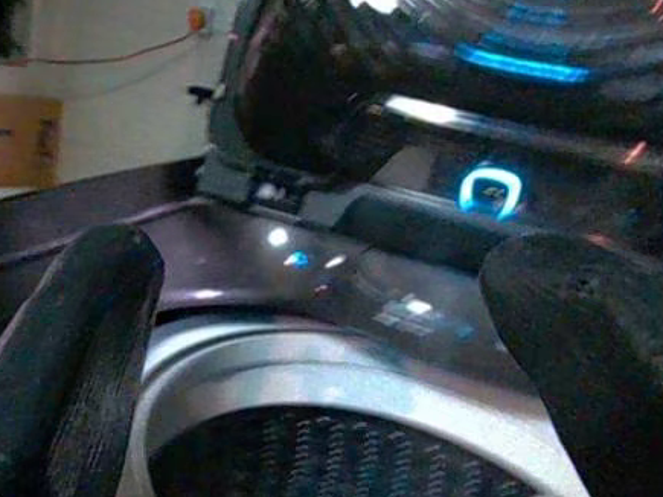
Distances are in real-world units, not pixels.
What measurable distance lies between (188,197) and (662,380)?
0.469m

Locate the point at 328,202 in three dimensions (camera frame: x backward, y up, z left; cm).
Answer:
(-50.8, 3.9, 0.3)

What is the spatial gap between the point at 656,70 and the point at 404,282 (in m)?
0.238

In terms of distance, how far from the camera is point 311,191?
511 millimetres

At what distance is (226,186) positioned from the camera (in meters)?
0.516

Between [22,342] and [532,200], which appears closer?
[22,342]

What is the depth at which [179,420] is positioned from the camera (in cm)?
48.2

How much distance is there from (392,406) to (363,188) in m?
0.213

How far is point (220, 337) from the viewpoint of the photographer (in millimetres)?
502

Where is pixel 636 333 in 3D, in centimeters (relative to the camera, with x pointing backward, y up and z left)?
(-7.2, -0.9, -3.4)

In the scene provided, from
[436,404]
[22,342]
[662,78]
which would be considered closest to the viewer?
[22,342]

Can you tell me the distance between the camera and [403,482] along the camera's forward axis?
59.2 centimetres

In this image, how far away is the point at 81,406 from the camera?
0.064m

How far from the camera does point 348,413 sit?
0.574 meters

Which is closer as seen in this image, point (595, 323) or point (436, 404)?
point (595, 323)

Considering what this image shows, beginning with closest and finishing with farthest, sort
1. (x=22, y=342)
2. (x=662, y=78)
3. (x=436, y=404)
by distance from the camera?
(x=22, y=342) → (x=662, y=78) → (x=436, y=404)

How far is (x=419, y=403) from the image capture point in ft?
1.893

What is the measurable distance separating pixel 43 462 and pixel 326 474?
54.2 cm

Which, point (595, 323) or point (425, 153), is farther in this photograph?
point (425, 153)

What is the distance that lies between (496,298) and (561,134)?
1.367ft

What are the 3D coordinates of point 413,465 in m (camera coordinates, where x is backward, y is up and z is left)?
(-0.592, -0.201, -0.075)

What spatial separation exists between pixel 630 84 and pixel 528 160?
87 mm

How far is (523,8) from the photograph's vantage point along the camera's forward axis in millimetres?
468
